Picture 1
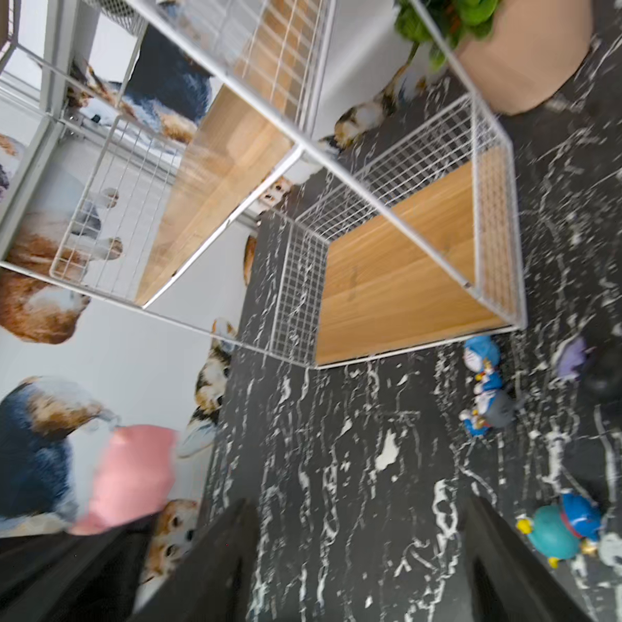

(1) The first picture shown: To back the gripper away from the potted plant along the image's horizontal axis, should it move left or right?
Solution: left
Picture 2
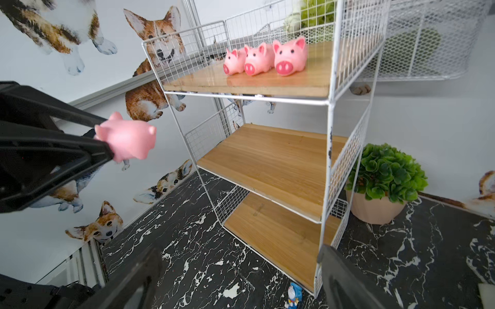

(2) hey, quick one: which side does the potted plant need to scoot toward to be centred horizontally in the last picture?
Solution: left
